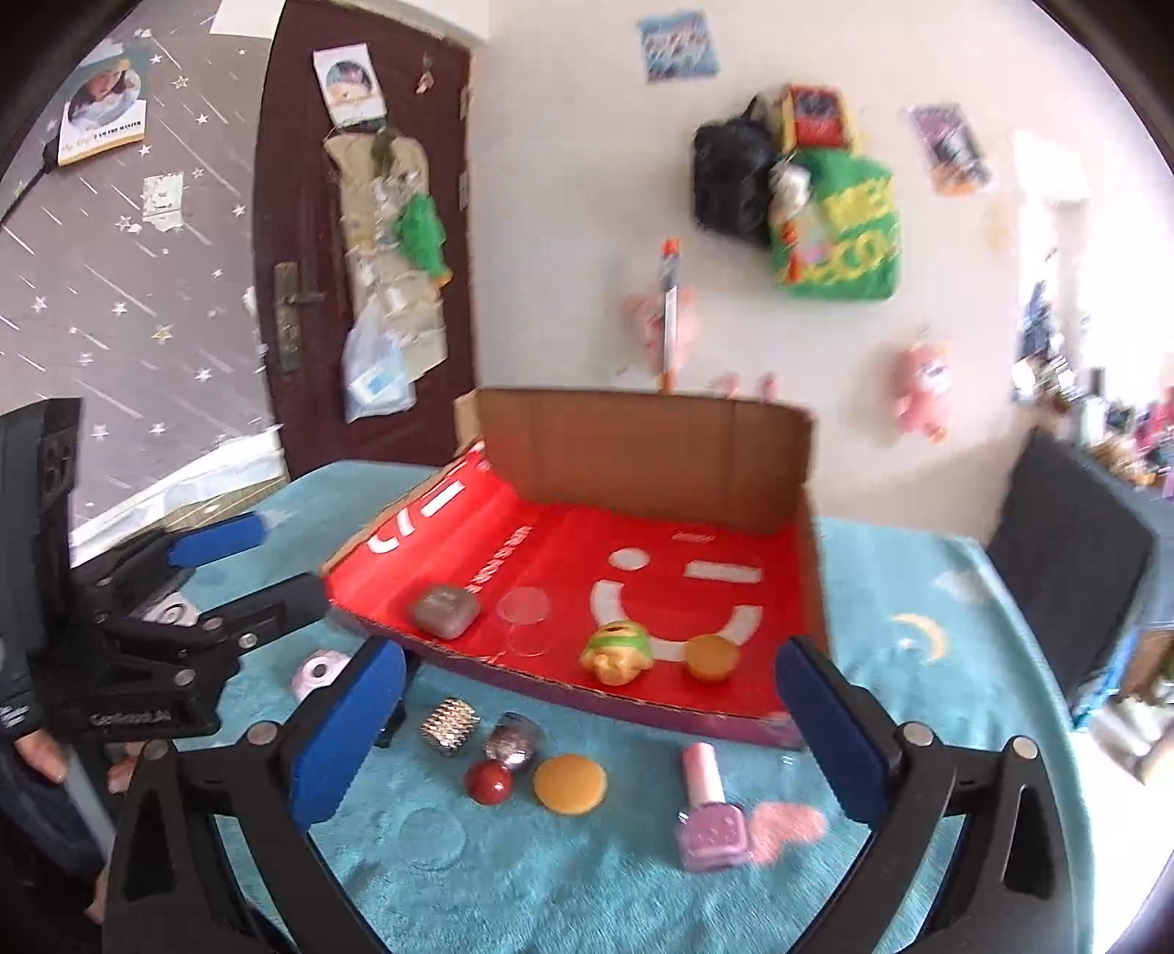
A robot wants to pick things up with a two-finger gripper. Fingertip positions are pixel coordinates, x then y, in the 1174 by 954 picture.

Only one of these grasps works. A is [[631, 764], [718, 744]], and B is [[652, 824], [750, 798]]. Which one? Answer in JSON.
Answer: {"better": "B", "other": "off_balance"}

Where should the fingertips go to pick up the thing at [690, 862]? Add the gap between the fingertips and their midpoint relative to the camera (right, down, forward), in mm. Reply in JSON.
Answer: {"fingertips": [[662, 823], [756, 816]], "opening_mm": 51, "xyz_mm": [64, 163, 188]}

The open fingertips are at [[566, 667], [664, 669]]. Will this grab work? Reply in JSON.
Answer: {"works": true}

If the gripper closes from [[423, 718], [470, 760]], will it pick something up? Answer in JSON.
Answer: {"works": true}

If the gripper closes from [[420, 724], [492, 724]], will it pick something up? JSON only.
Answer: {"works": true}

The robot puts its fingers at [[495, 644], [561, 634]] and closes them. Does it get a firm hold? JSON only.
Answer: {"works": true}

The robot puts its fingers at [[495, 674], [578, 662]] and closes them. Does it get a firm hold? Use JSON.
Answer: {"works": false, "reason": "slips"}

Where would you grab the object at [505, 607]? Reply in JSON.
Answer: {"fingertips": [[489, 640], [566, 630]]}

